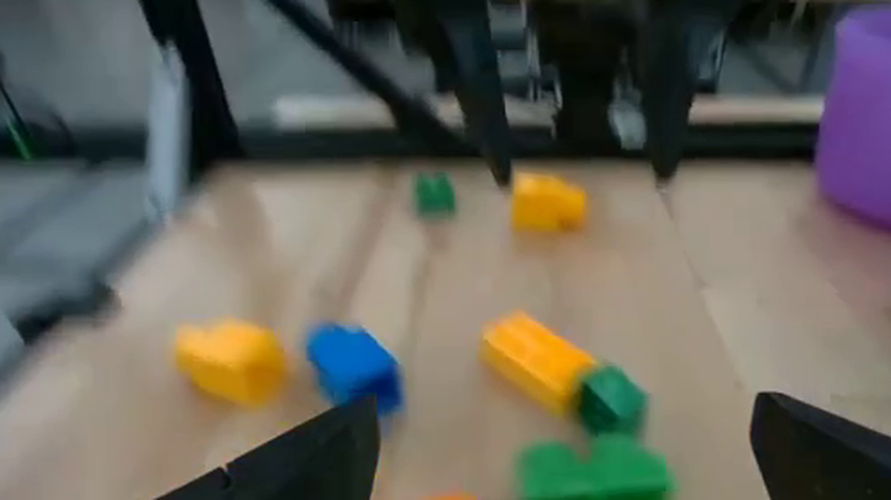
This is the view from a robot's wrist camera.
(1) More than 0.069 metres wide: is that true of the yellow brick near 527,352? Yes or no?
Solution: No
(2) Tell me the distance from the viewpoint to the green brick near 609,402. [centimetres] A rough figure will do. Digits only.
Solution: 27
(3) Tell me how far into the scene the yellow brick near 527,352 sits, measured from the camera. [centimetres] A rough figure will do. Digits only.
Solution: 32
